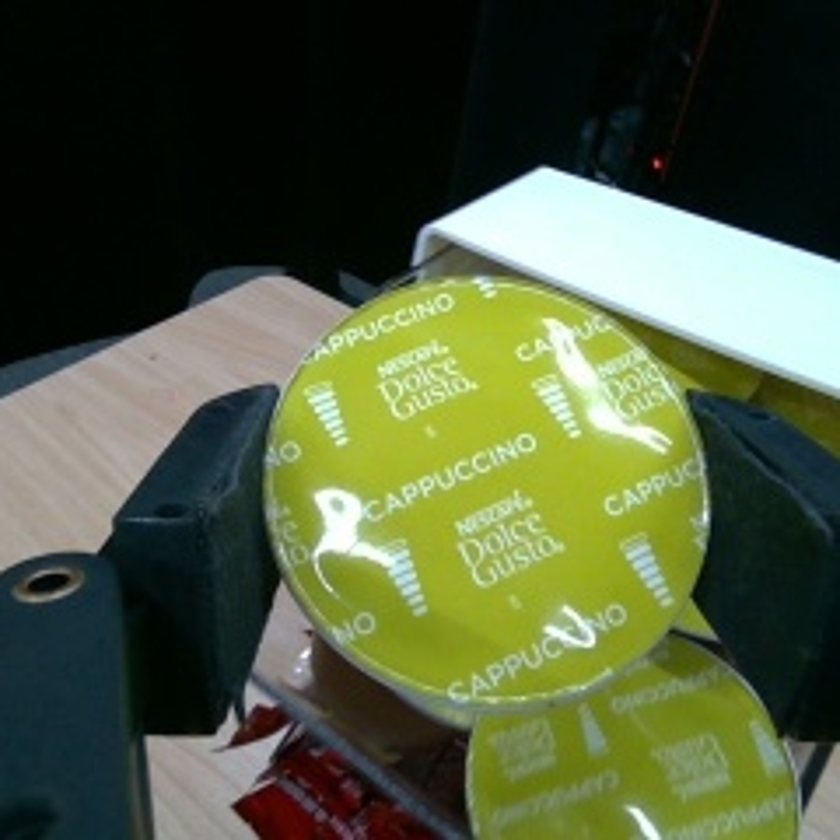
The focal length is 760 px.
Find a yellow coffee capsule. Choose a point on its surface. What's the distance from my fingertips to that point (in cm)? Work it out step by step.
Where the fingertips would meet: pixel (475, 463), depth ~ 11.2 cm
Yellow coffee capsule: pixel (484, 495), depth ~ 7.9 cm
Ahead = object depth - fingertip depth = 7.9 - 11.2 = -3.3 cm
Right of the fingertips ~ -0.2 cm
Down from the fingertips ~ 0.1 cm
Total distance = sqrt(ahead**2 + right**2 + down**2) = sqrt((-3.3)**2 + (-0.2)**2 + 0.1**2) = 3.3 cm
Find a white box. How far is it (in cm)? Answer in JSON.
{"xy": [834, 327], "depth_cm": 17.7}
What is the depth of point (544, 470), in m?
0.08
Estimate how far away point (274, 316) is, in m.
0.61
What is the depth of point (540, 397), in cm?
8.4
